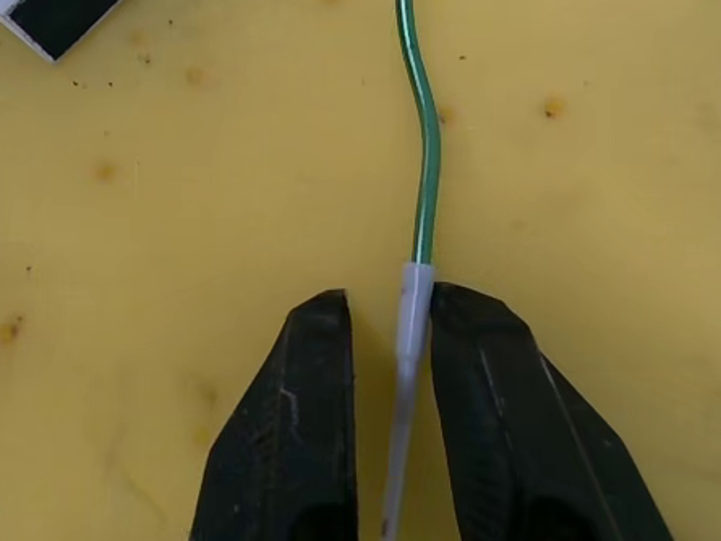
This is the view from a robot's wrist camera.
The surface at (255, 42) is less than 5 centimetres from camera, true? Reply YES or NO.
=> NO
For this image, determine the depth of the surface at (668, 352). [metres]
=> About 0.106 metres.
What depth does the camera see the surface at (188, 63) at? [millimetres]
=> 121 millimetres or so.
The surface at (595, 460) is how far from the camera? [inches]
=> 2.6 inches.
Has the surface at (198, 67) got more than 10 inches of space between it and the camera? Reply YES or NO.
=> NO
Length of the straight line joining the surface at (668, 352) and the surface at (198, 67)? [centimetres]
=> Roughly 9.9 centimetres in a straight line.
